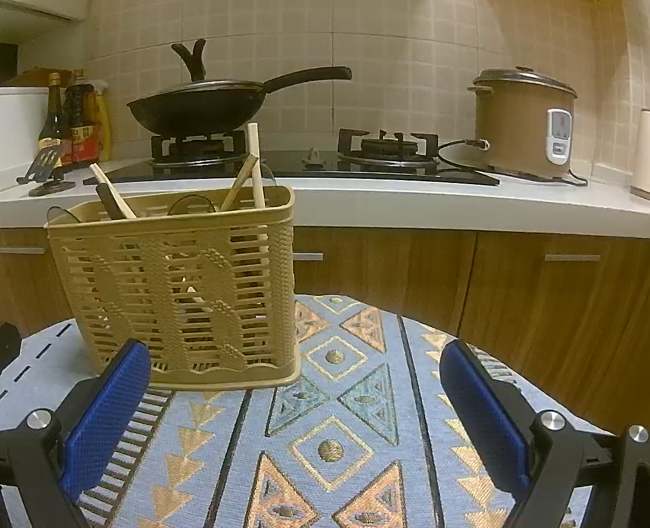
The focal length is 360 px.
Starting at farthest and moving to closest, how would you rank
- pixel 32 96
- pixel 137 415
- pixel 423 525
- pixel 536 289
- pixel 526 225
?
pixel 32 96 > pixel 536 289 > pixel 526 225 > pixel 137 415 > pixel 423 525

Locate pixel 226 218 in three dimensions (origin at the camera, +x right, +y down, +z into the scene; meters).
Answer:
(-0.060, -0.028, 0.212)

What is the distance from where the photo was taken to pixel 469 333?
1.853 feet

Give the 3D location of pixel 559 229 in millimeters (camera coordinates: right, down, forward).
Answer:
(372, -49, 478)

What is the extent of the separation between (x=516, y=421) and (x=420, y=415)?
189 millimetres

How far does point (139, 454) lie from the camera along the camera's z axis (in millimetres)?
197

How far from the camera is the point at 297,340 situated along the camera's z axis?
330 mm

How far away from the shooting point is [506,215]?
1.534 ft

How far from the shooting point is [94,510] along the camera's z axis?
5.79 inches

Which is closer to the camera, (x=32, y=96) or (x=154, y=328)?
(x=154, y=328)

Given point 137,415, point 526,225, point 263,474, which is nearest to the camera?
point 263,474

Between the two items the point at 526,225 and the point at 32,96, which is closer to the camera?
the point at 526,225

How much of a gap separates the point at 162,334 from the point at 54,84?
2.777ft

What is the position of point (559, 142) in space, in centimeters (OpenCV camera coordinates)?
(52.6, -25.8, 63.8)

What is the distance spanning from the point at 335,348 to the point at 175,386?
14.4cm

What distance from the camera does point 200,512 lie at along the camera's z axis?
0.165 m

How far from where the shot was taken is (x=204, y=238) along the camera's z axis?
8.47 inches

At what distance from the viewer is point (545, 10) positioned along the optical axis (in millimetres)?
804

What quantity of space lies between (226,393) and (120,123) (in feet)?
3.352

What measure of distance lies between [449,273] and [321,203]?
223 mm

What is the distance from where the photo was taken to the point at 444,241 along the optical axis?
0.495m

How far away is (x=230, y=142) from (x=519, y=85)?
660 millimetres

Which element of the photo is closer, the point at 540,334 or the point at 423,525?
the point at 423,525
